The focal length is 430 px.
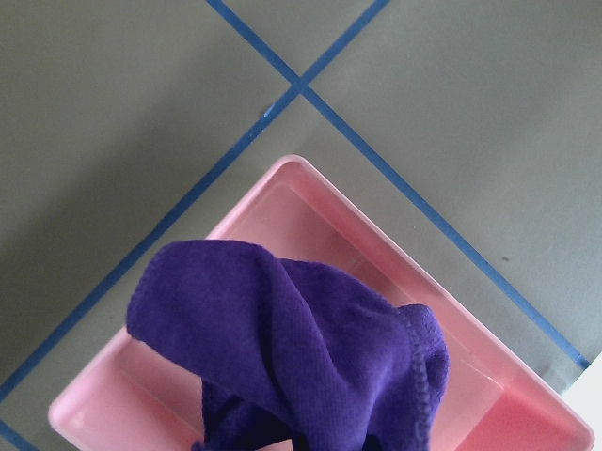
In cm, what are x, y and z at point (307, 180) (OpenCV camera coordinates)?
(0.4, -3.4, 33.8)

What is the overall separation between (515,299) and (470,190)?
0.390 ft

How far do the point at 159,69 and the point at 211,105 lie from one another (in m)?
0.055

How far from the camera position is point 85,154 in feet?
1.257

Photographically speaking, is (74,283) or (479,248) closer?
(74,283)

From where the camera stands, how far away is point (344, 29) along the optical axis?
40.8 centimetres

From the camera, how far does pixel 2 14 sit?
1.220 ft

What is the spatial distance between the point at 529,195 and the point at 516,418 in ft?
0.704

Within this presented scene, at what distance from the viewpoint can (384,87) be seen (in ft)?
1.356

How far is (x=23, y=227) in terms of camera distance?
379 millimetres

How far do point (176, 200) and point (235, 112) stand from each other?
97mm

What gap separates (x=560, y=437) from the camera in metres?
0.370

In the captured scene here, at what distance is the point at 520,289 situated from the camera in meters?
0.434

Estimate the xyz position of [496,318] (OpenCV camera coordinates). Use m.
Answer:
(0.193, 0.094, 0.432)

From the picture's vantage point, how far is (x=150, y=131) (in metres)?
0.389

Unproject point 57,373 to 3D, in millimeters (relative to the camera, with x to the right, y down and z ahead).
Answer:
(-216, 132, 384)

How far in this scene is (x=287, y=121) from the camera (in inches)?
15.87

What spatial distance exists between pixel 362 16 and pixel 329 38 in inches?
1.51

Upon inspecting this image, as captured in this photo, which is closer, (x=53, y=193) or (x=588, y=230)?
(x=53, y=193)

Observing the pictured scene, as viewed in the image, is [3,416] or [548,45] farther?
[548,45]

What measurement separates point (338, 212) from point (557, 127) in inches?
10.07
